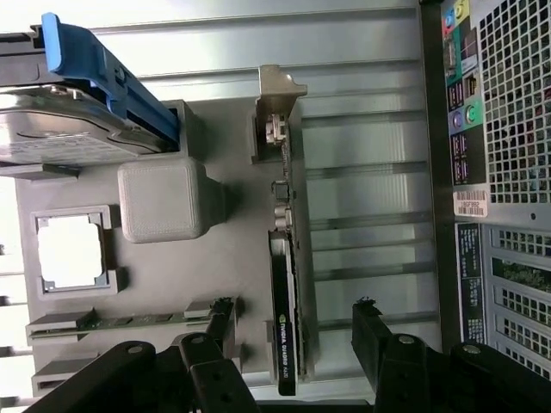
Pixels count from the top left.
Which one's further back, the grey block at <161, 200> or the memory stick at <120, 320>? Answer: the memory stick
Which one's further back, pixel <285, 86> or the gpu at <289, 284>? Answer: the gpu at <289, 284>
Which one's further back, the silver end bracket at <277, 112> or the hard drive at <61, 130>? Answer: the silver end bracket
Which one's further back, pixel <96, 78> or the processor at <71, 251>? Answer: the processor at <71, 251>
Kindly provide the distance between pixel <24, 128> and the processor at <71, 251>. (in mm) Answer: 129mm
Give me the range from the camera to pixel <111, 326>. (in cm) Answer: 23cm
